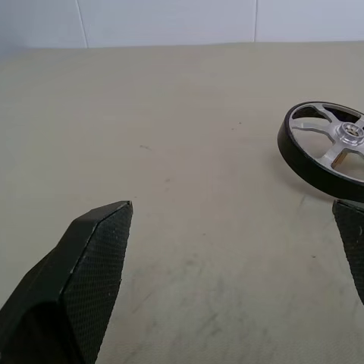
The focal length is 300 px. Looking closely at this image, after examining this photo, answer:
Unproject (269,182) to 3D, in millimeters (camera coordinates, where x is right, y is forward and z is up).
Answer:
(62, 207, -1)

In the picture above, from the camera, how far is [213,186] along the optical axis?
207mm

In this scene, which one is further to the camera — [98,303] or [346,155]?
[346,155]

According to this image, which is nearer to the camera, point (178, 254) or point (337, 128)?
point (178, 254)

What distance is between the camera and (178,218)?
0.18m

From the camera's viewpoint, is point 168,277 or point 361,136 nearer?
point 168,277

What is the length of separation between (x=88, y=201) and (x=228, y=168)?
10.2 centimetres

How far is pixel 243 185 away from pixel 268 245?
57 mm

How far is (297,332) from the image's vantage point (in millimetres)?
119

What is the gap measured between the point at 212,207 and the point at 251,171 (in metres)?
0.05

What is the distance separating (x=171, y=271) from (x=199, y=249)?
0.02 metres

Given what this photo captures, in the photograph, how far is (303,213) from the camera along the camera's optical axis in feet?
0.59

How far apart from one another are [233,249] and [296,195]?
6.5cm

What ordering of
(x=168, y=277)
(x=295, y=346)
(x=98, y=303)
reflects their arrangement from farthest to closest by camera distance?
(x=168, y=277) > (x=295, y=346) > (x=98, y=303)

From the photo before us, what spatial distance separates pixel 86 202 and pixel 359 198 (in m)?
0.17

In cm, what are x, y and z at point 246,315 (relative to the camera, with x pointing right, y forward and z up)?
(2.8, 12.9, -5.9)

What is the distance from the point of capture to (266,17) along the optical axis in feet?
1.69

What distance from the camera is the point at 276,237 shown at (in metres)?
0.16

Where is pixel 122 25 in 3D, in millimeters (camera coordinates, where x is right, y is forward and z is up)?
(-107, 545, 284)

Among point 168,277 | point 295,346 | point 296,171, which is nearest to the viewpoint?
point 295,346

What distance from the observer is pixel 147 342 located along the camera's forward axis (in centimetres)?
12.3

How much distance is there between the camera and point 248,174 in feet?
0.71

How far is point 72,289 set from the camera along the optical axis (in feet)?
0.20
